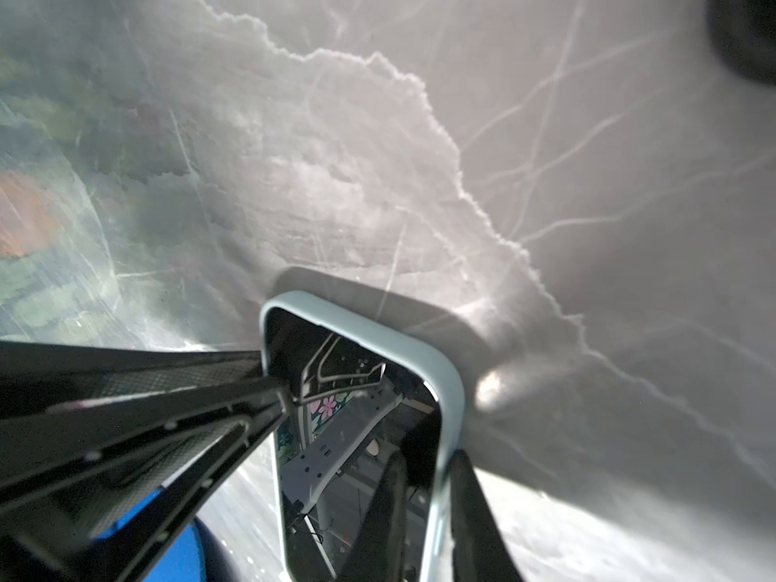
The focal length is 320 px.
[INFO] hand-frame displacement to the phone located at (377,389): 1.4 cm left, 1.0 cm up, 1.9 cm forward
